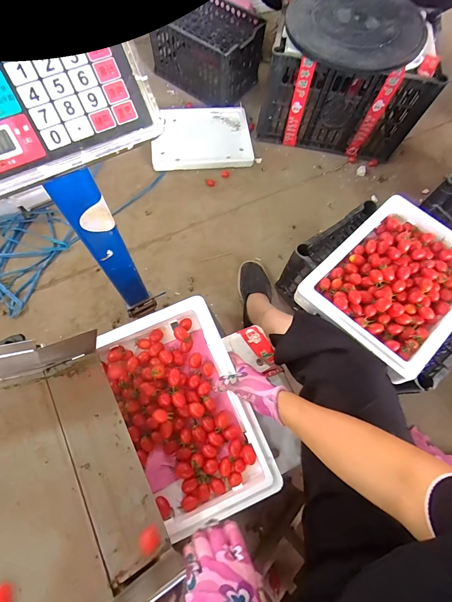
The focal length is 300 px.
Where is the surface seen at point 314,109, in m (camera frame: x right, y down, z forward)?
(0.272, -0.599, 0.925)

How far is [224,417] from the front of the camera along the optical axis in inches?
21.43

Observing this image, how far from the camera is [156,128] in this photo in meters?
0.298

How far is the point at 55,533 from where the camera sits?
1.266ft

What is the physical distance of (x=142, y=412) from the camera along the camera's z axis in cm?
53.5

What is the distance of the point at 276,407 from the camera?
0.465m

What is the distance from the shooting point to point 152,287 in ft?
2.926

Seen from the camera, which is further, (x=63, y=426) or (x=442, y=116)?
(x=442, y=116)

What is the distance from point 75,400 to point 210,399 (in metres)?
0.222

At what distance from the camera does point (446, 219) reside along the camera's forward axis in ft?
2.614

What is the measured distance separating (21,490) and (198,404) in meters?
0.266

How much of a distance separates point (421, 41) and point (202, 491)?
1.136m

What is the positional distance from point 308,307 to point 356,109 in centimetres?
67.5

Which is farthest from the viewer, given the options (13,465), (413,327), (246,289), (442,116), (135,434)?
(442,116)

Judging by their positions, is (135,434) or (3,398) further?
(135,434)

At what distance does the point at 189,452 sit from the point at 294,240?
0.674 meters

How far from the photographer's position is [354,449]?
1.290 feet

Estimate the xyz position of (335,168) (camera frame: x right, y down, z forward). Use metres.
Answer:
(0.376, -0.460, 1.043)

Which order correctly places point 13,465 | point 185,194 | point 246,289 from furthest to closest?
point 185,194, point 246,289, point 13,465

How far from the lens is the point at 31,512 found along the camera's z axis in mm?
385

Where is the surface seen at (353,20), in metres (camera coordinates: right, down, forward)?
(0.339, -0.753, 0.788)

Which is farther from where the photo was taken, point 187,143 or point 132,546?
point 187,143

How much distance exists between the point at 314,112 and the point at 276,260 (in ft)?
1.585
